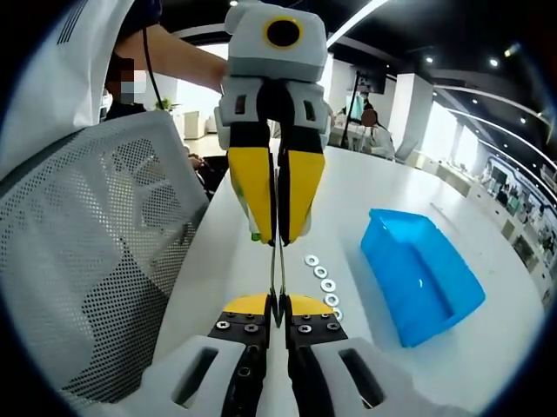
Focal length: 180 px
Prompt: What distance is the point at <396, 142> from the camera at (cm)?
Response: 335.1 cm or so.

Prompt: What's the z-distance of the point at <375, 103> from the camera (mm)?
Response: Roughly 3372 mm from the viewpoint.

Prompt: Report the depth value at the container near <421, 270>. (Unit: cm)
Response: 19.1 cm or so.

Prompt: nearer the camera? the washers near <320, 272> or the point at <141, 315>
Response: The point at <141, 315> is in front.

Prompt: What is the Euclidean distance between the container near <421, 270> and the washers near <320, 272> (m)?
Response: Roughly 0.155 m in a straight line.

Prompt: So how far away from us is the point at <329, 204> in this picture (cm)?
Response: 31.5 cm, roughly.

